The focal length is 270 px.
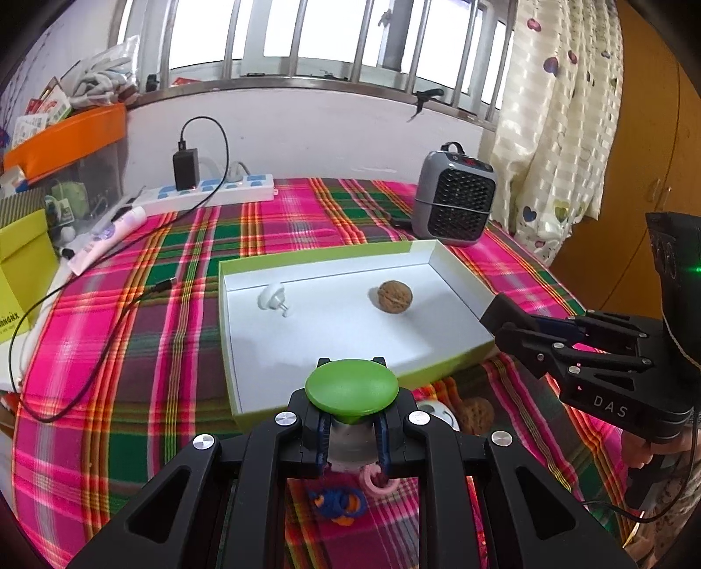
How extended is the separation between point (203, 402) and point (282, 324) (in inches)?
3.61

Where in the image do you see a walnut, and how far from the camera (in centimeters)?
(394,296), 23.4 centimeters

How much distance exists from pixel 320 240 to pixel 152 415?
0.264 m

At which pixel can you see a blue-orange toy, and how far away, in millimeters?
(338, 504), 110 millimeters

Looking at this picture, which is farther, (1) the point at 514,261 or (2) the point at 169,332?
(1) the point at 514,261

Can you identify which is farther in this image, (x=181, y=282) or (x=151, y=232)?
(x=151, y=232)

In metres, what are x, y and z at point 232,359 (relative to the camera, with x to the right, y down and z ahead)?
(-0.088, 0.046, 0.186)

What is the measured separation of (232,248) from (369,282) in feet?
0.532

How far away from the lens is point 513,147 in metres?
0.564

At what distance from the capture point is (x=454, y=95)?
514mm

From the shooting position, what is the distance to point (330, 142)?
525 mm

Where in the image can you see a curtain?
[552,131]

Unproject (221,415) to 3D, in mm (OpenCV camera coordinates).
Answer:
(-86, 78, 153)

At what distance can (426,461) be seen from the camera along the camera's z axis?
2.38 inches

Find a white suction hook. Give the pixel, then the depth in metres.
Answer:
(273,298), 0.216 metres

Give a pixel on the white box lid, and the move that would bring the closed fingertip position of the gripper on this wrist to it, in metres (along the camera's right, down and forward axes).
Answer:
(246,394), offset (-0.071, 0.032, 0.037)

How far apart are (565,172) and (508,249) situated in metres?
0.492

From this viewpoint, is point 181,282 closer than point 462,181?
Yes

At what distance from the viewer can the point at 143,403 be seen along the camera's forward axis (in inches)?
5.59

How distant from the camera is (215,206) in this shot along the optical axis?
1.233 ft

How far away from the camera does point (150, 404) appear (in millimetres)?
143

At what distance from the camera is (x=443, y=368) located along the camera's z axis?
0.588 feet
